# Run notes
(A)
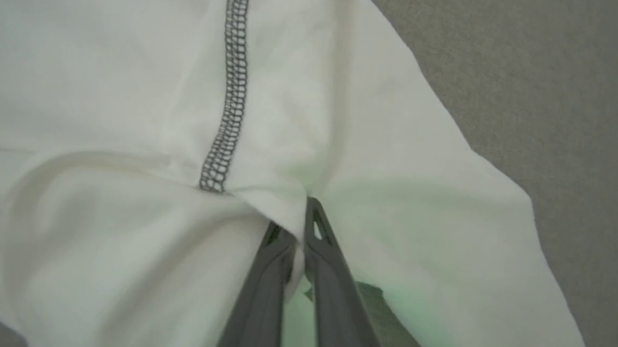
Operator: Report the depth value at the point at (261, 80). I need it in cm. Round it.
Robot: 11
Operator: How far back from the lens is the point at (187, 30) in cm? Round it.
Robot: 12
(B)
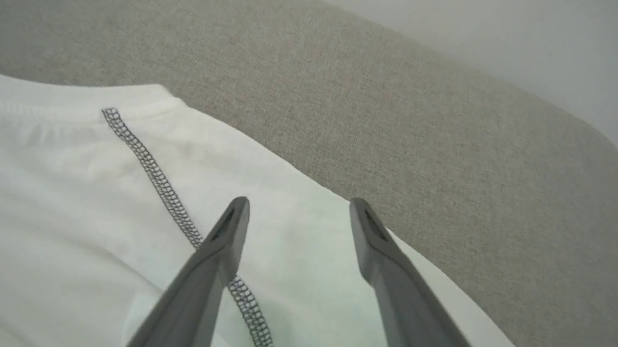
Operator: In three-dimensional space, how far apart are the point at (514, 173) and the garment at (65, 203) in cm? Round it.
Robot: 30
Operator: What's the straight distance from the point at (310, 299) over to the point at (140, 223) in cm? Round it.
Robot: 9
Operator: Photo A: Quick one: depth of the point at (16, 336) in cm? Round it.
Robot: 10
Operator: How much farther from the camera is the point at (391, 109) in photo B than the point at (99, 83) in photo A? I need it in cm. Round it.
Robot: 10
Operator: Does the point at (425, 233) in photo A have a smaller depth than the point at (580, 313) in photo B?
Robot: yes
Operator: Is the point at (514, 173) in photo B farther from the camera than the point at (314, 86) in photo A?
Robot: yes
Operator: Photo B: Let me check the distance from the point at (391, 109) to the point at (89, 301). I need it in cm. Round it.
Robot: 22
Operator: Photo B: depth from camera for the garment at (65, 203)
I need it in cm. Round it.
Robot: 12
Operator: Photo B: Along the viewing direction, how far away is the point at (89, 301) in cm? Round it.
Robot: 11
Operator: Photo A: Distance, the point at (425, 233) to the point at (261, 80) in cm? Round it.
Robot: 10
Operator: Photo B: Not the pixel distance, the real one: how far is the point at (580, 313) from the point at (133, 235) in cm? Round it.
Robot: 29
